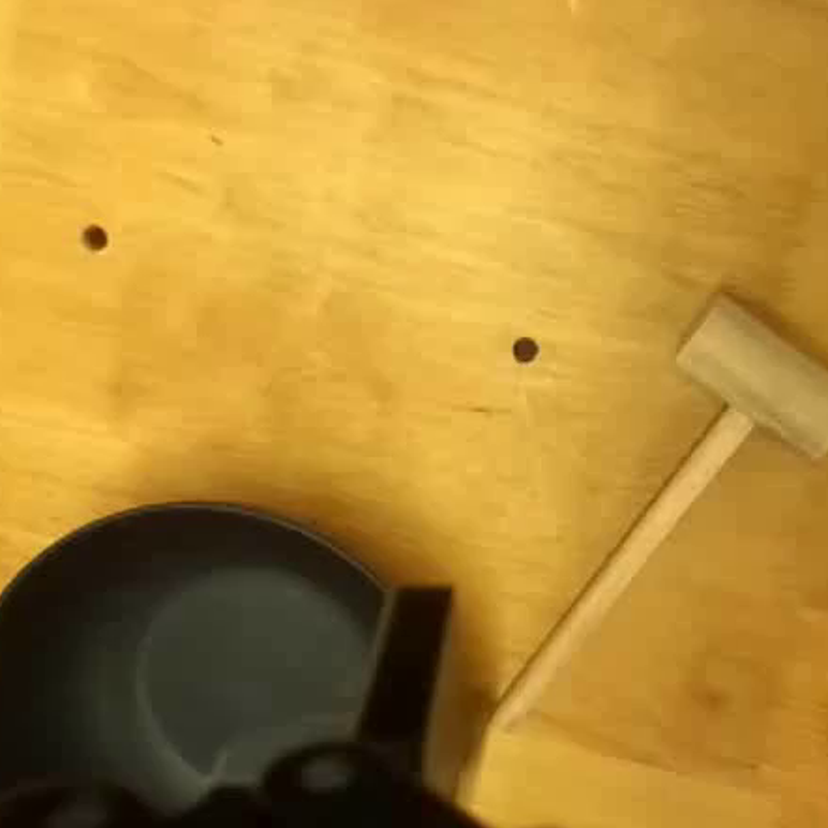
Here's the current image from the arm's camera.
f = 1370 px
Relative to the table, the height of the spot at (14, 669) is 2.0 in.
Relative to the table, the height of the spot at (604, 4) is 0.0 in.
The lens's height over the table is 19.5 in.
